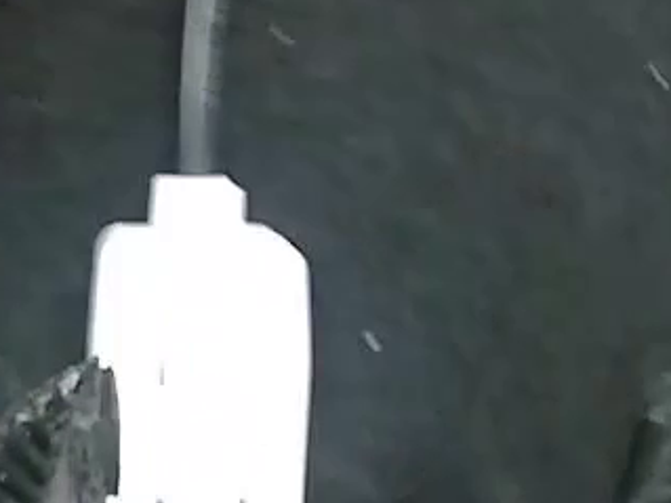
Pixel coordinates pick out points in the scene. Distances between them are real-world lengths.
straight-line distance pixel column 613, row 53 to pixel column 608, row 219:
0.027 m
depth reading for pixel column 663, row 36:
0.159 m
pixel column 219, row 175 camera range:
0.142 m
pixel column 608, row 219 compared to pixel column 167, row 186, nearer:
pixel column 167, row 186
